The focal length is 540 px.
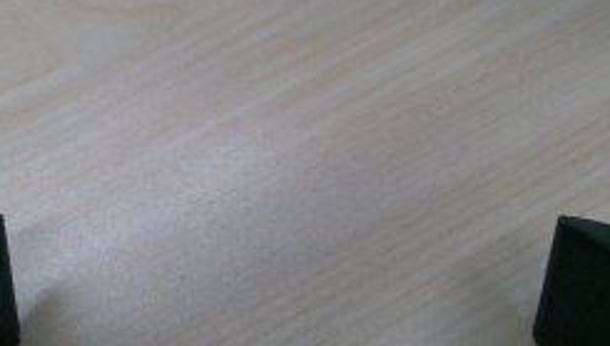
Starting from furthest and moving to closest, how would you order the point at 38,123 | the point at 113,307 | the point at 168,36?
1. the point at 168,36
2. the point at 38,123
3. the point at 113,307

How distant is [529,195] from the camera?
0.14m

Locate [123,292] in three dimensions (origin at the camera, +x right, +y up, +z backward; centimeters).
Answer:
(-3.9, -2.6, -11.2)

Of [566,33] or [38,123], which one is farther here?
[566,33]

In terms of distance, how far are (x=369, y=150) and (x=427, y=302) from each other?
0.133ft

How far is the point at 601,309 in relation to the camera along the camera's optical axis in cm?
8.6

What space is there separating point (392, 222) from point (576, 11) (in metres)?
0.10

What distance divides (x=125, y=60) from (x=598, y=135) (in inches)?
4.98

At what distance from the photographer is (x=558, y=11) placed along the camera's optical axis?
0.579 ft

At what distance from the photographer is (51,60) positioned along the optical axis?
14.3 cm

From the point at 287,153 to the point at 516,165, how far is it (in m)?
0.06

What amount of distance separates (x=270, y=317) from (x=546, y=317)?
0.05 metres

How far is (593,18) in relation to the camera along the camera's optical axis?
0.578 feet

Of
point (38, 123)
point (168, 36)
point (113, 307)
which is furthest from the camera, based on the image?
point (168, 36)

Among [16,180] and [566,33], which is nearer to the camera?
[16,180]

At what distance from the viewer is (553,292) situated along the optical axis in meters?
0.10

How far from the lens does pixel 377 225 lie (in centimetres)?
12.9

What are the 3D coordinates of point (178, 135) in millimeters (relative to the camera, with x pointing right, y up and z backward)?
(-32, 9, -135)

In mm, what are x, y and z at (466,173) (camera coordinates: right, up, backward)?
(39, 0, -141)

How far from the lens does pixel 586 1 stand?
18.0 centimetres

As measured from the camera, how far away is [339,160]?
138mm

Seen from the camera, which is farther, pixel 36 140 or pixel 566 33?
pixel 566 33

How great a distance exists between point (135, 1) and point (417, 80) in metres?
0.08
